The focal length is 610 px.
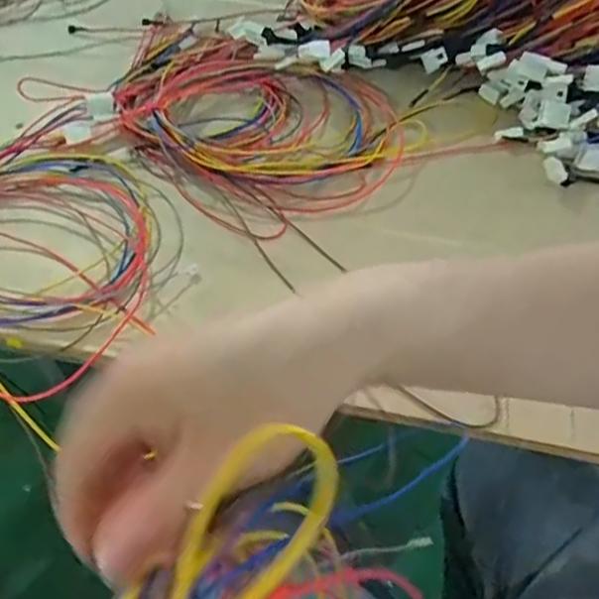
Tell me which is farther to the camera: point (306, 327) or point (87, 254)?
point (87, 254)

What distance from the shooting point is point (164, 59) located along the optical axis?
68.1cm

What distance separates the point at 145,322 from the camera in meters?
0.469

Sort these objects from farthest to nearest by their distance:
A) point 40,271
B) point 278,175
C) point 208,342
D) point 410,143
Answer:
point 410,143
point 278,175
point 40,271
point 208,342

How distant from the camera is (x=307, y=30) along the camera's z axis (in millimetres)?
643

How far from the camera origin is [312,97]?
63.6 cm

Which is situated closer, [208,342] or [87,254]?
[208,342]

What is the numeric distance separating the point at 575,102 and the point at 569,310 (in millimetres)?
407

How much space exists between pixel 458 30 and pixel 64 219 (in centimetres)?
44.3

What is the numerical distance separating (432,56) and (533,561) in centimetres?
50.8

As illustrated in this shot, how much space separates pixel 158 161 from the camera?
579 mm

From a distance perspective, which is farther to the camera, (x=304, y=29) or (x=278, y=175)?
(x=304, y=29)

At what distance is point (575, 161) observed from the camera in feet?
1.923

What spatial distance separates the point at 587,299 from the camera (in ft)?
0.813

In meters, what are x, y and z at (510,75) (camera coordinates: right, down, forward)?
(0.209, -0.221, 0.607)

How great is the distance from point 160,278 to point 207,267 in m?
0.039

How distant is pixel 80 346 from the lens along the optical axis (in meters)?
0.452

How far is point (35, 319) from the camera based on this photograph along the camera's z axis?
464 millimetres

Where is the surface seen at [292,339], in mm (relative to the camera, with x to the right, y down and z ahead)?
(-2, 13, 203)

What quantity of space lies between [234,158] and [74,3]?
1.233 feet

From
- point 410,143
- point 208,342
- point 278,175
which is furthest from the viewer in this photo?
point 410,143

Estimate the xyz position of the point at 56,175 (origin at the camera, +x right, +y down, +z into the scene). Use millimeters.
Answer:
(-221, -113, 557)

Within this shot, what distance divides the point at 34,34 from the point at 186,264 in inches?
16.05
